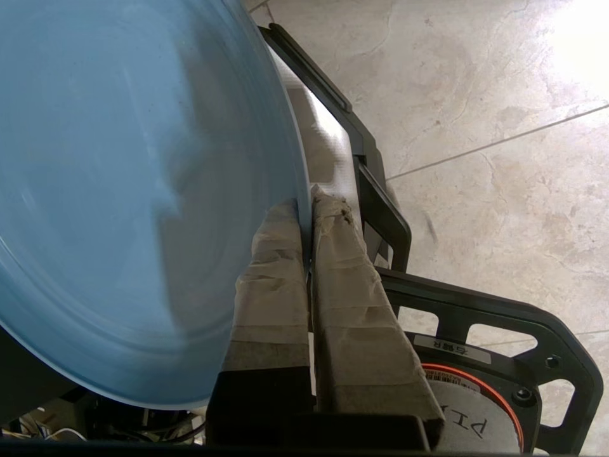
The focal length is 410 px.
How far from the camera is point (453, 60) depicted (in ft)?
1.896

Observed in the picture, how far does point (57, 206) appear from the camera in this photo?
19.8cm

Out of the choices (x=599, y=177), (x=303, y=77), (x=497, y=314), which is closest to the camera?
(x=497, y=314)

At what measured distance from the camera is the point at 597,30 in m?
0.528

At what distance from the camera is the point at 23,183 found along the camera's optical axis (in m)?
0.193

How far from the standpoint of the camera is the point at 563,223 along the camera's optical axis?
2.079 feet

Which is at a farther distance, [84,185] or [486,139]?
[486,139]

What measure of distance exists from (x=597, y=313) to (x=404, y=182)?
369 millimetres

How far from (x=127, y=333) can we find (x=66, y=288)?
0.040 metres

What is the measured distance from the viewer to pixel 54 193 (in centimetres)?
19.6

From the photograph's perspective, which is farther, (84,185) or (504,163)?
(504,163)

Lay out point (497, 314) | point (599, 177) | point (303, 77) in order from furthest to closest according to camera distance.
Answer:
point (599, 177) → point (303, 77) → point (497, 314)

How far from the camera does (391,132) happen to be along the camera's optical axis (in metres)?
0.634

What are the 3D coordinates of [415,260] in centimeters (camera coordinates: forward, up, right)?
(71.6, -5.5, 18.8)

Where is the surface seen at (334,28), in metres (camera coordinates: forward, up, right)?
(0.602, 0.292, 0.043)

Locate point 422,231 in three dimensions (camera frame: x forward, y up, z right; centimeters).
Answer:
(69.2, -0.6, 19.3)

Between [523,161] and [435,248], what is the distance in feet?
0.599

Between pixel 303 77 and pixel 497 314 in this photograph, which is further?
pixel 303 77

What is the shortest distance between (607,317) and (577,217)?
183 mm

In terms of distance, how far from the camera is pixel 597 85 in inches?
21.76

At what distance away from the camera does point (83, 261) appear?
20.3 cm

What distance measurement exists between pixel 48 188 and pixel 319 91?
0.965 ft

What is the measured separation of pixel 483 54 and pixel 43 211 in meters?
0.570
